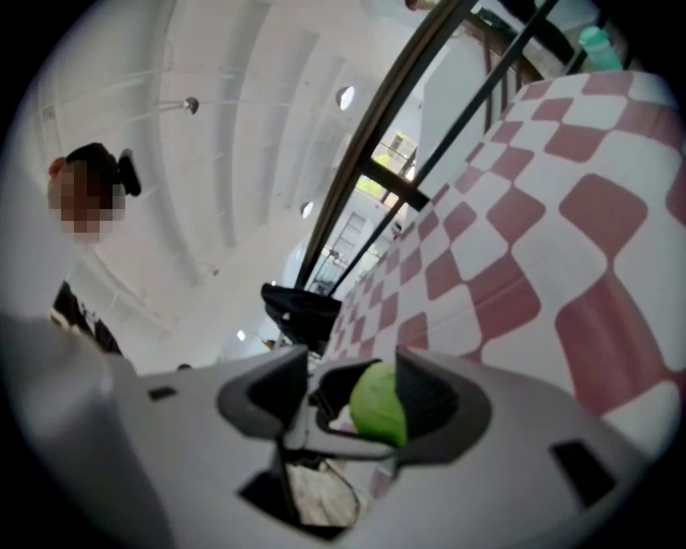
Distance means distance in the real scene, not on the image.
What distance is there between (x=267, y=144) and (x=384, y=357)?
4.733 m

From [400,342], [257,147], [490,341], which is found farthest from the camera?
[257,147]

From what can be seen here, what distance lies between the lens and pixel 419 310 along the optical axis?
24.4cm

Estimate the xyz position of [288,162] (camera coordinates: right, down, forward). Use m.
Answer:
(-1.732, -3.241, 4.205)

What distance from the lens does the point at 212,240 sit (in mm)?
3265

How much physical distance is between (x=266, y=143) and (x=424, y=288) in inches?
183.02

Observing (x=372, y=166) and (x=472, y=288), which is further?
(x=372, y=166)

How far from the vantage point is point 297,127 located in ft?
11.378

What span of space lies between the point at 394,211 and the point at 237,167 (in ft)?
12.963

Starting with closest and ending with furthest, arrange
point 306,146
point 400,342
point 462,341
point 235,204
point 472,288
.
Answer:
point 462,341, point 472,288, point 400,342, point 235,204, point 306,146

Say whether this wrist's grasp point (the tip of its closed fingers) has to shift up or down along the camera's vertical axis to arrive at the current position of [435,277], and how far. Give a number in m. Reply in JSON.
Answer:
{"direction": "up", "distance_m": 0.041}

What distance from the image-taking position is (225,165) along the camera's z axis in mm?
2499

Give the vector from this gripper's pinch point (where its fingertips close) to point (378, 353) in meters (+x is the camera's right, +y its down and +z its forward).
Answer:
(0.069, 0.106, 0.177)

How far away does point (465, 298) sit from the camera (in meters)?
0.172

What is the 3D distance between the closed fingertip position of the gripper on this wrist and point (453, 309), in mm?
163

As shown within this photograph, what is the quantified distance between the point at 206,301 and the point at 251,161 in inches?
148.39

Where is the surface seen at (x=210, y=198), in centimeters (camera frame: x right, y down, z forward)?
(-285.1, -149.0, 264.5)

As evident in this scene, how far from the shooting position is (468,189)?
253 millimetres

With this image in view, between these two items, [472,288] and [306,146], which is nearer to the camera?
[472,288]

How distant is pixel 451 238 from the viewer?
25.2cm

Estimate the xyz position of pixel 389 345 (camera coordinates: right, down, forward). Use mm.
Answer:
(77, 136, 267)

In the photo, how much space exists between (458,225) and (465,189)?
97 mm

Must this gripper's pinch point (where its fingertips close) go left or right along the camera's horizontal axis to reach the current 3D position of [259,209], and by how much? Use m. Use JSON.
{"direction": "left", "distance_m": 2.629}

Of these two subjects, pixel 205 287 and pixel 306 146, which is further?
pixel 306 146

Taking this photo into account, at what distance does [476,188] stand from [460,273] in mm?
180

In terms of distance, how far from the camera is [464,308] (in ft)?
0.548

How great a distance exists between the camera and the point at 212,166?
226.6 centimetres
